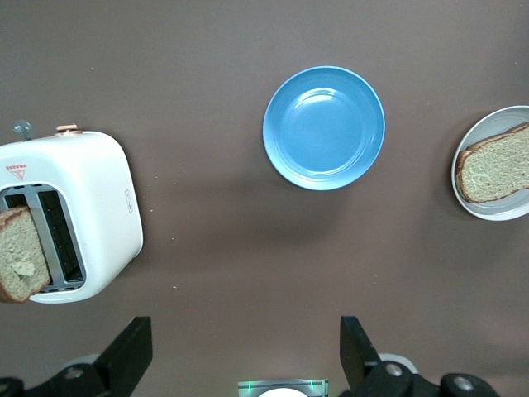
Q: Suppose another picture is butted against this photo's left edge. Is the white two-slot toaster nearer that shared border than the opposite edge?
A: Yes.
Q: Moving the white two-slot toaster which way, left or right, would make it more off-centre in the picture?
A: Left.
